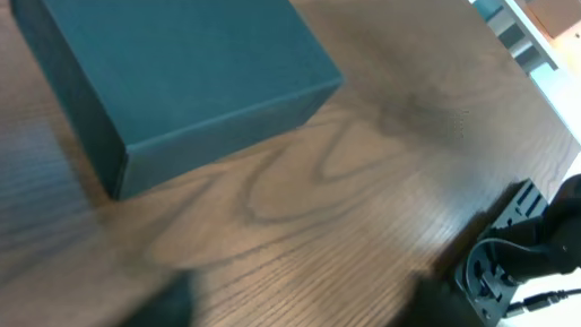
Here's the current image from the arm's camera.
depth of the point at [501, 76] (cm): 74
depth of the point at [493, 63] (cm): 75
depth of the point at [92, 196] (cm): 27
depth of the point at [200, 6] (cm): 29
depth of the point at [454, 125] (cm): 57
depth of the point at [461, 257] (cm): 42
